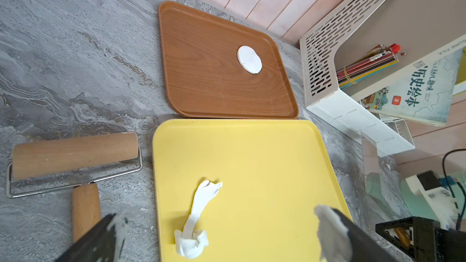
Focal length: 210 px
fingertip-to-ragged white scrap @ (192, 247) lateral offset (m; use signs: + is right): -0.031
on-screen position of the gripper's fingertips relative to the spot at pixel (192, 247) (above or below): above
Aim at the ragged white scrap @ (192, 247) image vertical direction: down
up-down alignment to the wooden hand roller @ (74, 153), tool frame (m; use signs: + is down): 0.049
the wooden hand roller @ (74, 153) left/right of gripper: left
